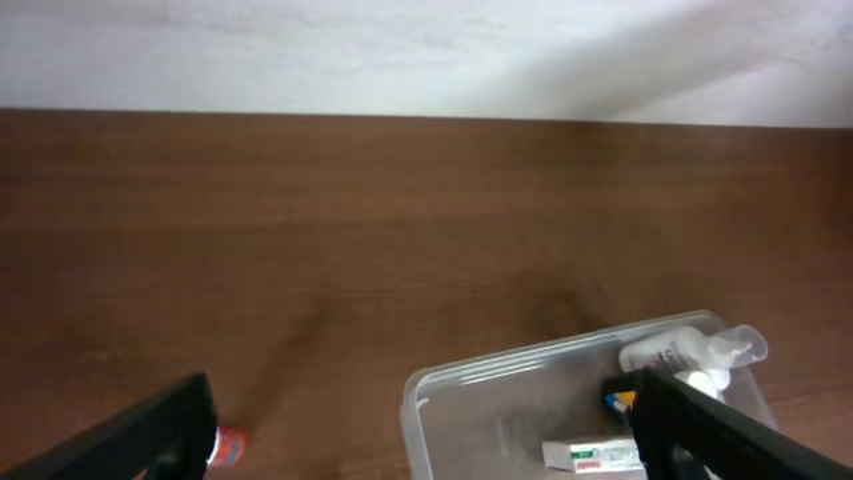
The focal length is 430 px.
Could you estimate how far the bottle @ (680, 348) is from the fingertips of the gripper?
A) 23.0in B) 34.9in C) 53.0in D) 15.2in
Answer: D) 15.2in
how much do we translate the arm in the plane normal to the approach direction to target the container @ (489, 404)
A) 2.4in left and 10.3in up B) 2.4in right and 10.3in up C) 2.4in left and 10.3in down D) 2.4in right and 10.3in down
Answer: D) 2.4in right and 10.3in down
What's the approach-axis offset to the container @ (489, 404) from the fingertips?
A) 19.6in B) 40.3in C) 9.6in
Answer: C) 9.6in
